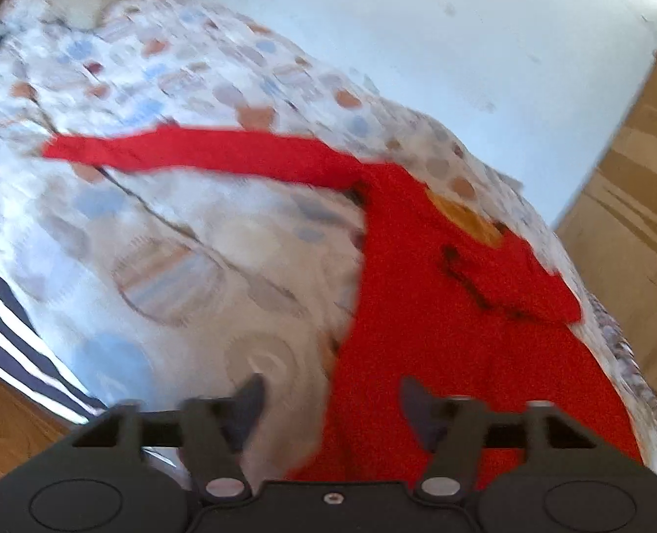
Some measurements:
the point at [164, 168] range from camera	329 millimeters
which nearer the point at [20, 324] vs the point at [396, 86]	The point at [20, 324]
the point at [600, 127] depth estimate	1326 millimeters
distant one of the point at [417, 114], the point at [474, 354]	The point at [417, 114]
